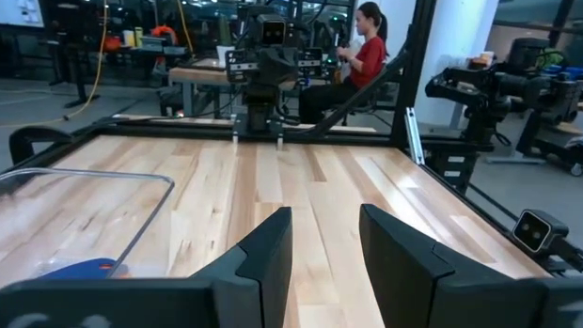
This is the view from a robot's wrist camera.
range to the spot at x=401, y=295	7 centimetres.
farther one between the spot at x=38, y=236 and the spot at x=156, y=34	The spot at x=156, y=34.
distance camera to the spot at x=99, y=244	36 centimetres.
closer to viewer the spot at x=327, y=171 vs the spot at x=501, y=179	The spot at x=327, y=171.
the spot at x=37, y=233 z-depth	37 centimetres.
